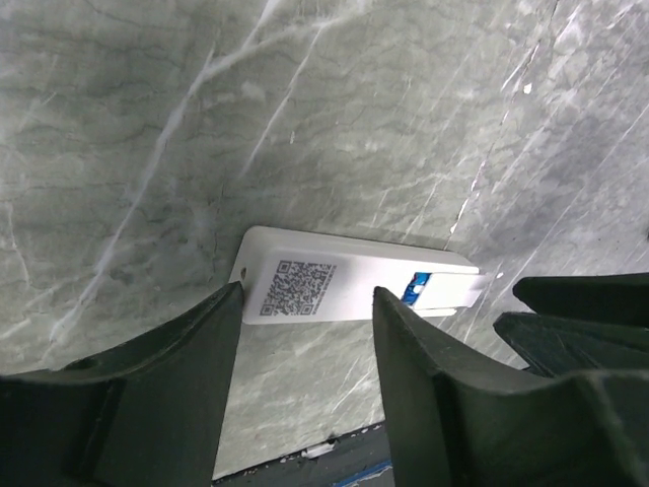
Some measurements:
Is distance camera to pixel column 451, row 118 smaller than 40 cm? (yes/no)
Yes

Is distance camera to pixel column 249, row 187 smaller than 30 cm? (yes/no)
Yes

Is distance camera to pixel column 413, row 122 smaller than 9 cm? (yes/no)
No

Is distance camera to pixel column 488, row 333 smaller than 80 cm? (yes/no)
Yes

